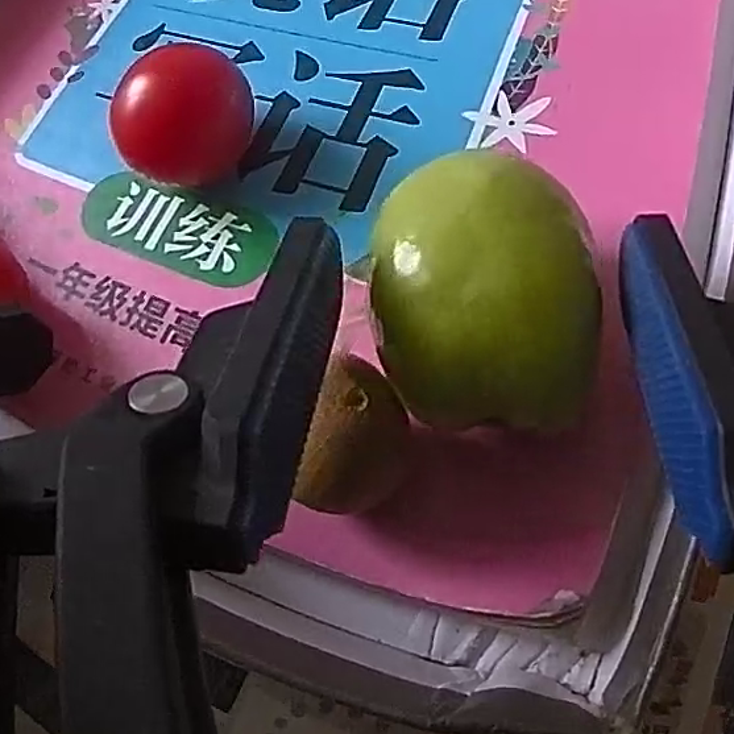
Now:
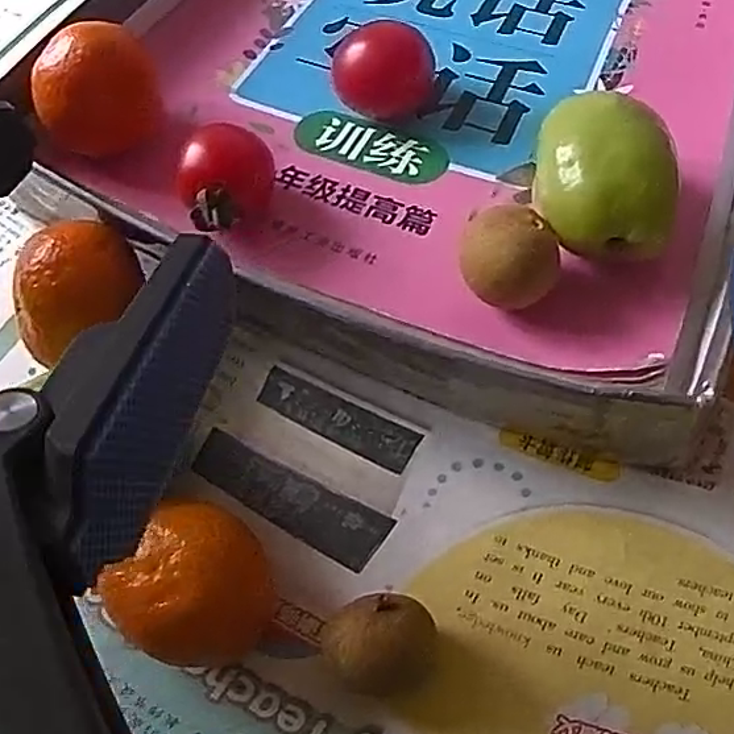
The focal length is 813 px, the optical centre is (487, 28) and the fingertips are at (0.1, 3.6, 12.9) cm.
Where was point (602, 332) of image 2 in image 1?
[495, 543]
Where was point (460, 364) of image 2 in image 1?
[252, 629]
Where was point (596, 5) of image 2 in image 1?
out of view
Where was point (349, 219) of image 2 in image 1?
[140, 347]
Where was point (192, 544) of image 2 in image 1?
out of view
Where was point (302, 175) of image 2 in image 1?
[87, 278]
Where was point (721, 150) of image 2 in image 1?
[688, 194]
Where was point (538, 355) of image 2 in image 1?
[399, 581]
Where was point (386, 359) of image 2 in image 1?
[156, 598]
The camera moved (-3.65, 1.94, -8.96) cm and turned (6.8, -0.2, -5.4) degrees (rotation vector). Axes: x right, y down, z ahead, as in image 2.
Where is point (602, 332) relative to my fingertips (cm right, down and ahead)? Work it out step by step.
In image 1: (495, 543)
Lens distortion: too large to triangulate
Depth ≈ 19.3 cm
Right of the camera ≈ 2.9 cm
Down from the camera ≈ 7.7 cm
From the fingertips = (right, down, depth) - fingertips = (2.9, 7.7, 19.3) - (0.1, 3.6, 12.9) = (2.8, 4.1, 6.4) cm
Is that point where the fingertips would close? no
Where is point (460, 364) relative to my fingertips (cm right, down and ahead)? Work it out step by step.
In image 1: (252, 629)
Lens distortion: too large to triangulate
Depth ≈ 16.3 cm
Right of the camera ≈ -0.6 cm
Down from the camera ≈ 7.2 cm
From the fingertips = (right, down, depth) - fingertips = (-0.6, 7.2, 16.3) - (0.1, 3.6, 12.9) = (-0.7, 3.6, 3.4) cm
Is that point where the fingertips would close? no
